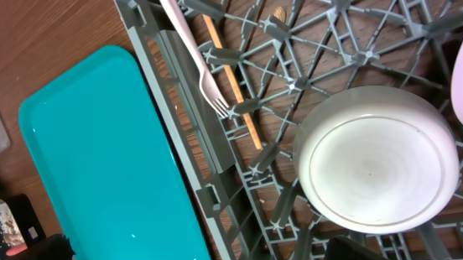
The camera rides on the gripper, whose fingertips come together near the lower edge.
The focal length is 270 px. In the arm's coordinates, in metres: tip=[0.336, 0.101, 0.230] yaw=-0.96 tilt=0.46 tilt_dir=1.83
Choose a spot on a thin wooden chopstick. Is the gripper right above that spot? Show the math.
Thin wooden chopstick: pixel (209, 21)
Going straight down, the gripper lands at: (290, 129)
Offset right in the image ~ -0.086 m
Offset up in the image ~ 0.111 m
Image right, in the arm's axes = (cos(yaw), sin(yaw)) = (cos(-0.96), sin(-0.96)) = (0.574, -0.819)
Image up, in the arm's axes = (-sin(yaw), cos(yaw)) = (0.819, 0.574)
Move = offset right * image right + offset up * image up = -0.086 * (0.574, -0.819) + 0.111 * (0.819, 0.574) = (0.042, 0.134) m
Target = tip + move = (0.336, 0.101) + (0.042, 0.134) = (0.378, 0.235) m
Length of the move = sqrt(0.042**2 + 0.134**2) = 0.140 m
Lined up (within 0.02 m)? 0.140 >= 0.02, so no
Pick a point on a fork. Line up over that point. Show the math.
Fork: pixel (209, 88)
Going straight down, the gripper lands at: (290, 129)
Offset right in the image ~ -0.087 m
Offset up in the image ~ 0.043 m
Image right, in the arm's axes = (cos(yaw), sin(yaw)) = (cos(-0.96), sin(-0.96)) = (0.574, -0.819)
Image up, in the arm's axes = (-sin(yaw), cos(yaw)) = (0.819, 0.574)
Move = offset right * image right + offset up * image up = -0.087 * (0.574, -0.819) + 0.043 * (0.819, 0.574) = (-0.015, 0.096) m
Target = tip + move = (0.336, 0.101) + (-0.015, 0.096) = (0.321, 0.197) m
Length of the move = sqrt((-0.015)**2 + 0.096**2) = 0.097 m
Lined up to begin with (within 0.02 m)? 0.097 >= 0.02, so no
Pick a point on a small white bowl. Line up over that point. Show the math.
Small white bowl: pixel (377, 162)
Going straight down, the gripper lands at: (290, 129)
Offset right in the image ~ 0.070 m
Offset up in the image ~ 0.000 m
Image right, in the arm's axes = (cos(yaw), sin(yaw)) = (cos(-0.96), sin(-0.96)) = (0.574, -0.819)
Image up, in the arm's axes = (-sin(yaw), cos(yaw)) = (0.819, 0.574)
Move = offset right * image right + offset up * image up = 0.070 * (0.574, -0.819) + 0.000 * (0.819, 0.574) = (0.040, -0.057) m
Target = tip + move = (0.336, 0.101) + (0.040, -0.057) = (0.376, 0.044) m
Length of the move = sqrt(0.040**2 + (-0.057)**2) = 0.070 m
Lined up to begin with (within 0.02 m)? 0.070 >= 0.02, so no
